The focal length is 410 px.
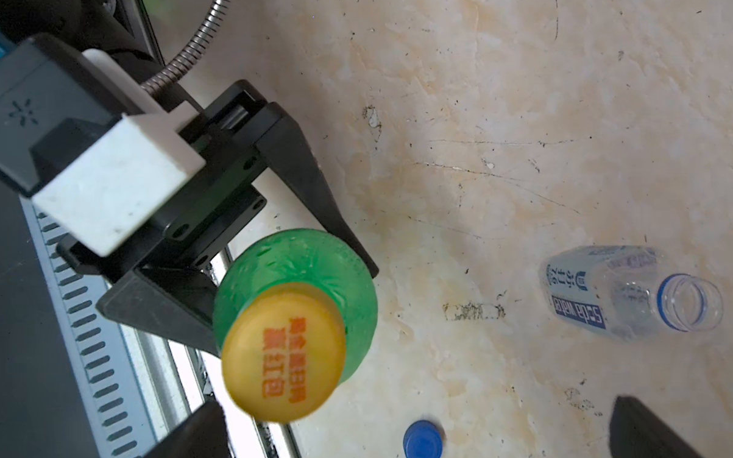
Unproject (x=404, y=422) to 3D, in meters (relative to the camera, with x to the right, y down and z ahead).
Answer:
(0.035, 0.153, 0.361)

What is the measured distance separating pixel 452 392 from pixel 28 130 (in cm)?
33.9

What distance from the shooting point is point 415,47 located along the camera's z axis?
0.386 metres

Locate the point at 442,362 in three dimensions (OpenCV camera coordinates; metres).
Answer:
(0.070, 0.109, 0.365)

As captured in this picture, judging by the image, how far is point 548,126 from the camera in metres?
0.383

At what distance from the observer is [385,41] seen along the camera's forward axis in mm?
387

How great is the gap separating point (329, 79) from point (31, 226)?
0.874 feet

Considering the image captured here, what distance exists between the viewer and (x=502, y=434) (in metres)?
0.361

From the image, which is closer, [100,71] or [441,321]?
[100,71]

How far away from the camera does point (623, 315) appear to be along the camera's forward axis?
0.824 feet

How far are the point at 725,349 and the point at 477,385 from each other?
0.835ft

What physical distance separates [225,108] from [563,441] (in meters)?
0.373

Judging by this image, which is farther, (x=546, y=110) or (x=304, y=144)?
(x=546, y=110)

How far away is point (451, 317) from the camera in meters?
0.368

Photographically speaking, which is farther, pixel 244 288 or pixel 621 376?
pixel 621 376

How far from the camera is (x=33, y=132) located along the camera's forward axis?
104 millimetres

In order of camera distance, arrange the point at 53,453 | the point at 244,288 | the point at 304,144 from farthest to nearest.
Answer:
the point at 53,453 → the point at 304,144 → the point at 244,288

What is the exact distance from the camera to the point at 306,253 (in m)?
0.160

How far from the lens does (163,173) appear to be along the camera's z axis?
0.369 ft

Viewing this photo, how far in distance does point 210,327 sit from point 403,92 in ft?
0.891

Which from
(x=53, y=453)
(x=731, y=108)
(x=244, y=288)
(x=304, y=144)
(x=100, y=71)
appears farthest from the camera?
(x=731, y=108)

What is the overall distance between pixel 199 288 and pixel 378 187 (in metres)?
0.198

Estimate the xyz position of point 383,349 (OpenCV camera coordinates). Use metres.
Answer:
(0.018, 0.096, 0.365)
